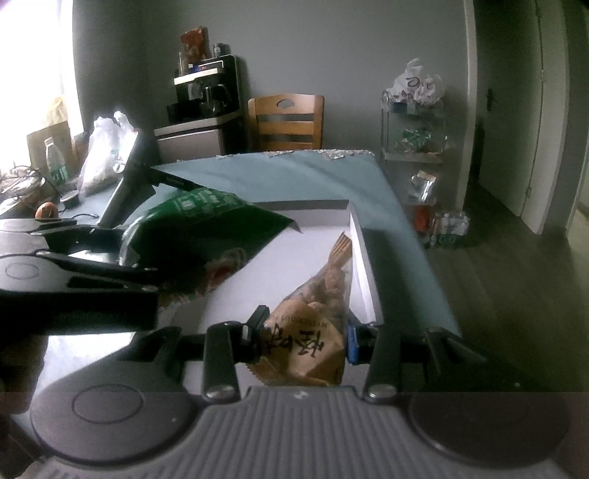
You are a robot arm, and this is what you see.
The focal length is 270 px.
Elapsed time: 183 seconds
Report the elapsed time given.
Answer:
The elapsed time is 183 seconds.
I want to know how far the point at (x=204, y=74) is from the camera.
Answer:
roughly 1225 mm
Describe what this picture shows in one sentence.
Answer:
A black gripper holds a brown snack bag over a white tray on a covered table, with a green bag held up to the left and a wooden chair at the far end.
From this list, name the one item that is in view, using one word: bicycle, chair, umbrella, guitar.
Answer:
Chair
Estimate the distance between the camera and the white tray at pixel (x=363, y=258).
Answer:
roughly 251 mm
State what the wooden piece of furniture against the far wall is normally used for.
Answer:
Sitting on
